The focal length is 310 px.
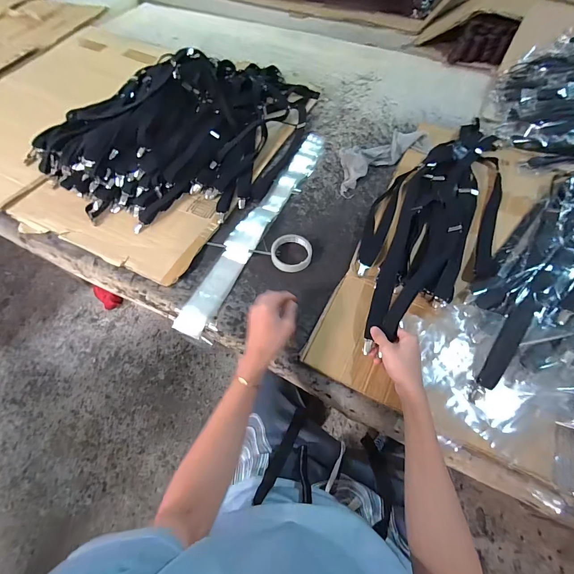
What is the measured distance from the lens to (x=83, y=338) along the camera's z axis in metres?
1.495

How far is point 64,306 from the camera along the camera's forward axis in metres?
1.575

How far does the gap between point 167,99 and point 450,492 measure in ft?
3.383

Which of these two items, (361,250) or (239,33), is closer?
(361,250)

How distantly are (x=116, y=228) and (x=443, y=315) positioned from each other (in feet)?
2.467

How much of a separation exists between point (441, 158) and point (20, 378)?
1863mm

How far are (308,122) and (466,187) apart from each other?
19.56 inches

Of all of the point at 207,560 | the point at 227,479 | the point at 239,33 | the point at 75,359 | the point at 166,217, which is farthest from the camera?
the point at 75,359

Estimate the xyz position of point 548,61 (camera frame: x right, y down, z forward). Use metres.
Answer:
(0.786, -0.679, 0.929)

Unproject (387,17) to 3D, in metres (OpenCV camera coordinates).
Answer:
(0.446, -1.197, 1.375)

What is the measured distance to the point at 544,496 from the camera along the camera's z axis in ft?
1.479

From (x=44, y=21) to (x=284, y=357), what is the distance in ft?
6.197

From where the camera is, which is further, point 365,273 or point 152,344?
point 152,344

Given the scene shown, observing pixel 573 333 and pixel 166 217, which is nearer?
pixel 573 333

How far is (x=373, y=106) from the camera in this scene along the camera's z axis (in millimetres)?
985

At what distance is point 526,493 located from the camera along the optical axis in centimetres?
45.6

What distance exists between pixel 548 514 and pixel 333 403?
353 mm

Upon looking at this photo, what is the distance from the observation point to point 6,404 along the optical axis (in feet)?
4.430

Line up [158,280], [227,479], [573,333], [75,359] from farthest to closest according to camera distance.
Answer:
1. [75,359]
2. [158,280]
3. [573,333]
4. [227,479]

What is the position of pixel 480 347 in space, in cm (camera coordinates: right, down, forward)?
(34.4, 10.8, 55.0)

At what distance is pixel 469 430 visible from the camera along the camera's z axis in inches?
19.39

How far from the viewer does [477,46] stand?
1.037m

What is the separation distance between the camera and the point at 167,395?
1.345 metres
